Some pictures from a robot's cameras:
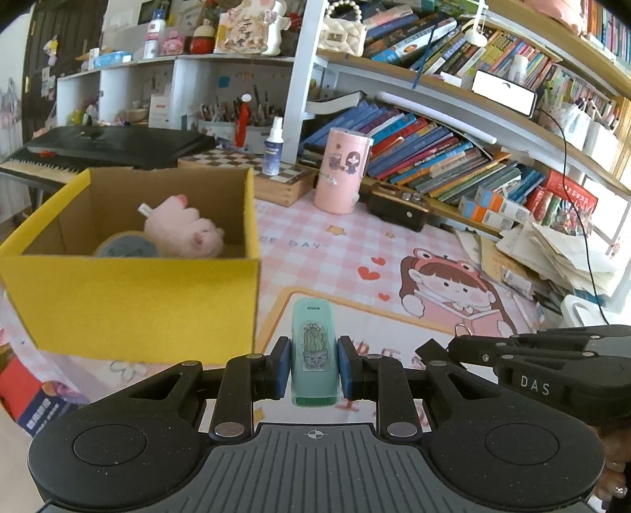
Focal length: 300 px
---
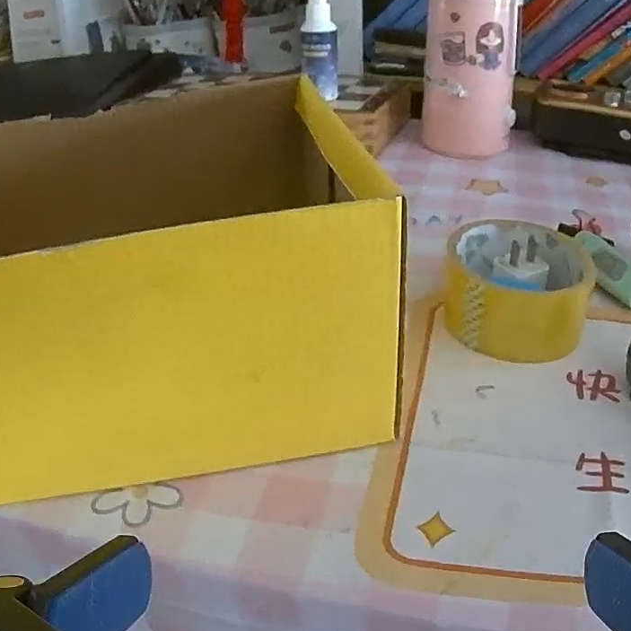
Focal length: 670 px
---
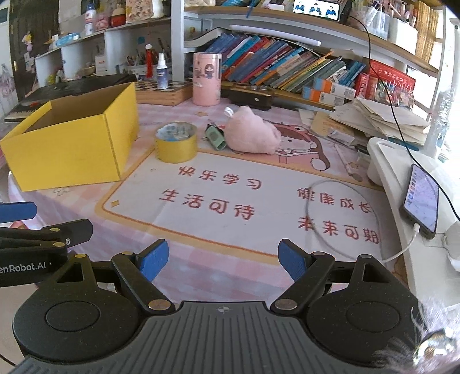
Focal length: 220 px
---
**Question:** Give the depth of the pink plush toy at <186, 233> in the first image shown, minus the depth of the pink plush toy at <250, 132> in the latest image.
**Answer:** -6.1 cm

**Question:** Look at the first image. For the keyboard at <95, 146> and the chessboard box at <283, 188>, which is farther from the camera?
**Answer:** The keyboard

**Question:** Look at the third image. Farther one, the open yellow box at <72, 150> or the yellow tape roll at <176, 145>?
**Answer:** The yellow tape roll

